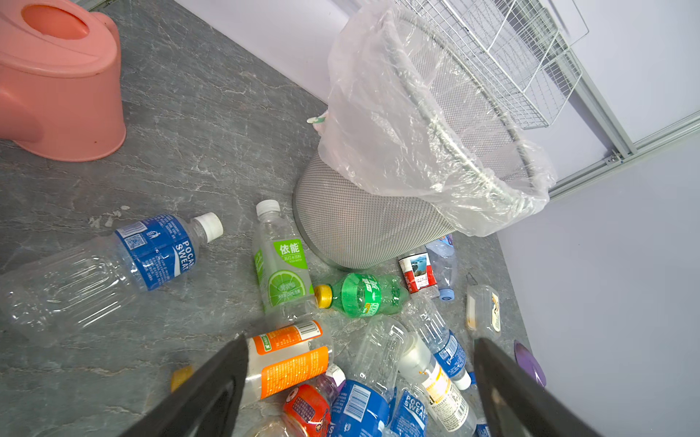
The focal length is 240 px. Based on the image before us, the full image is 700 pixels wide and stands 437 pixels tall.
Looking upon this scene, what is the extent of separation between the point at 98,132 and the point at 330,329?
0.36 metres

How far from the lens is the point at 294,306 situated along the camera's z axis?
29.6cm

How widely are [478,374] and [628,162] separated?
0.96 metres

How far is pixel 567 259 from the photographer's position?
730 millimetres

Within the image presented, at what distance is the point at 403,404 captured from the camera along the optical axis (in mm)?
334

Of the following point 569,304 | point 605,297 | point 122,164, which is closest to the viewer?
point 122,164

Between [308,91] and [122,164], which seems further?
[308,91]

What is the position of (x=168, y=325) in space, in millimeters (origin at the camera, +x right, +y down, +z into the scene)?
(-198, 111, 263)

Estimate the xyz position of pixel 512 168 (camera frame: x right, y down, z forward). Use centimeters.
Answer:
(22.2, -6.1, 34.2)

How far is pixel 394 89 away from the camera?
0.656 ft

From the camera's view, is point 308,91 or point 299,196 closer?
point 299,196

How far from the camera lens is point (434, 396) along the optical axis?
377mm

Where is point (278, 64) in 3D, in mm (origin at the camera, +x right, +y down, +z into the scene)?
(-171, -324, 563)

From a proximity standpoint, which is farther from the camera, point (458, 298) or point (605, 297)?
point (605, 297)

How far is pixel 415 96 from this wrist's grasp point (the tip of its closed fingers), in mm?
178

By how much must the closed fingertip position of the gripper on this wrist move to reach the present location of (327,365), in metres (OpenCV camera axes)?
(-0.030, 0.115, 0.194)

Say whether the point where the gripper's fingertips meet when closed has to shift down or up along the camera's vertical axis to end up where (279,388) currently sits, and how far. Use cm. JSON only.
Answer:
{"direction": "down", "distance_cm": 11.9}

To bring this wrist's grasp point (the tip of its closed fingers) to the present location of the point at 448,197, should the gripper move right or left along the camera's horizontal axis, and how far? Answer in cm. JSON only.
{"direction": "right", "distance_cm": 8.5}

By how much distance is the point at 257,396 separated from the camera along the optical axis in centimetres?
24.6

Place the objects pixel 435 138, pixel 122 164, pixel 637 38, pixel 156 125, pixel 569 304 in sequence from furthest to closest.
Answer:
pixel 569 304 > pixel 637 38 > pixel 156 125 > pixel 122 164 > pixel 435 138

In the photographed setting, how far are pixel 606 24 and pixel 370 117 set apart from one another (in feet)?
2.02

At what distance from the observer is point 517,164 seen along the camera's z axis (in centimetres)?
34.0

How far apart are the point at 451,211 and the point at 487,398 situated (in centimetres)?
17.7

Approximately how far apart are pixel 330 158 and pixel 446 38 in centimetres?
26.9

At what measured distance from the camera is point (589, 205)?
733 mm

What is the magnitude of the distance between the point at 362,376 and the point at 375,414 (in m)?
0.07

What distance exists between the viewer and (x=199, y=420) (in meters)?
0.07
